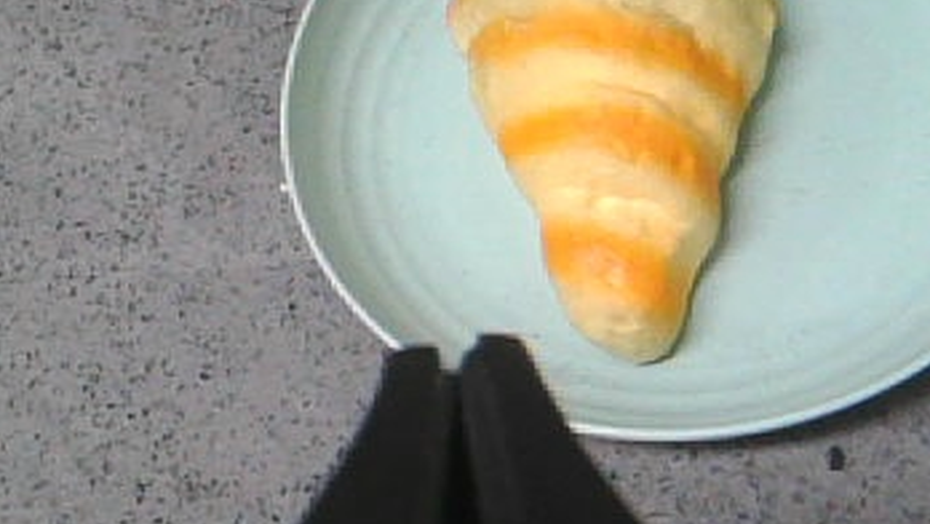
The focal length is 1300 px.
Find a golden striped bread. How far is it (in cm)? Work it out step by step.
Pixel: (613, 25)
Edge pixels: (503, 151), (771, 37)
Apparent span = √((771 − 503)² + (151 − 37)²) = 291 px
Real span ≈ 7.4 cm
Distance = focal length × real span ÷ apparent span = 1300 × 7.4 ÷ 291 = 33.1 cm
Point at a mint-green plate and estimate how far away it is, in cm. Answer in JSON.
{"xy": [917, 145], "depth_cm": 32.8}
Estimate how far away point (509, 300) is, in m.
0.327
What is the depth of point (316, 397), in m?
0.327
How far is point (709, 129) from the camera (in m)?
0.313
